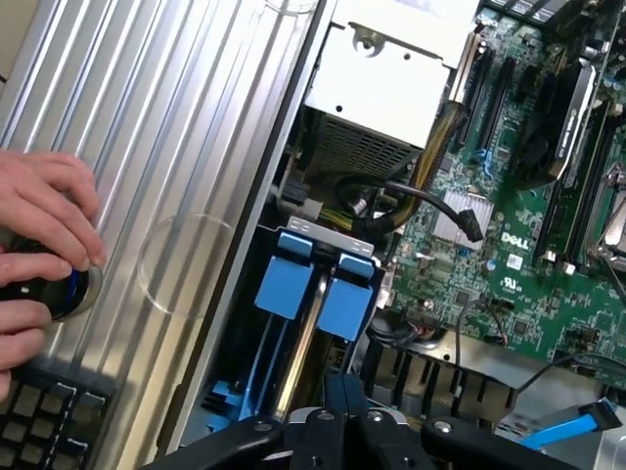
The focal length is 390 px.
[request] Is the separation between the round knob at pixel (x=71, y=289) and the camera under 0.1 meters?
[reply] nope
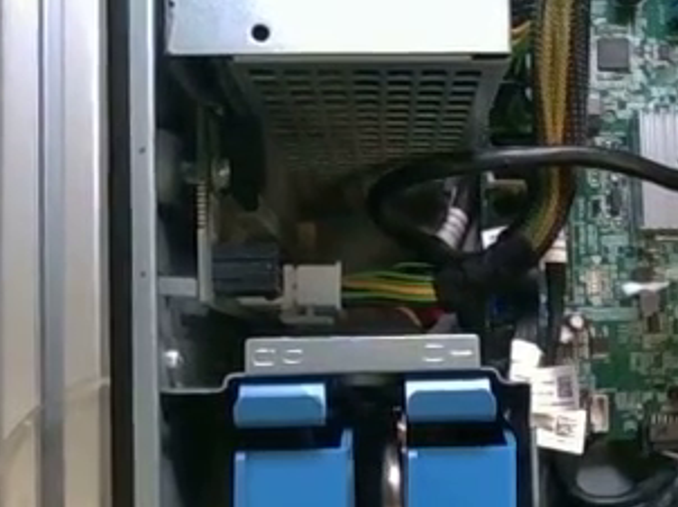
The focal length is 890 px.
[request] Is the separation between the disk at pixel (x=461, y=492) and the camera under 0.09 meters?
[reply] nope
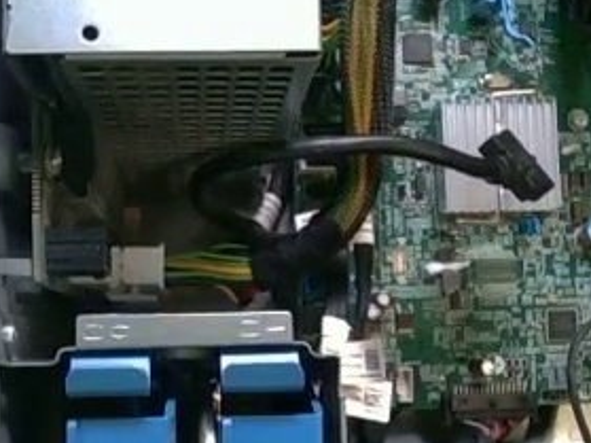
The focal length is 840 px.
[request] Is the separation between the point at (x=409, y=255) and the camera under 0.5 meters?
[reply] yep
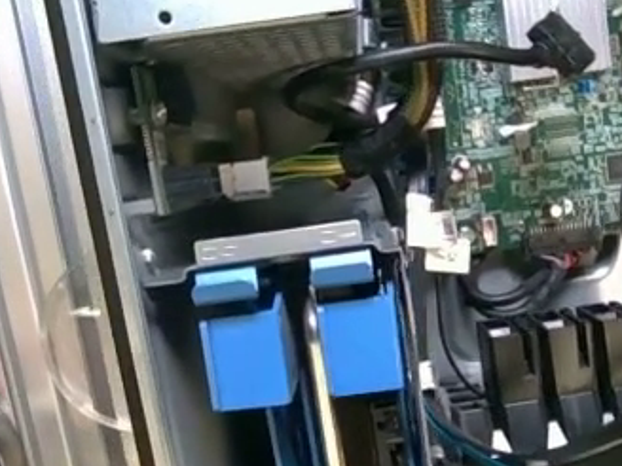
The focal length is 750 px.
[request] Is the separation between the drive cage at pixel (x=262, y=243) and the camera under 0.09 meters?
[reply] nope
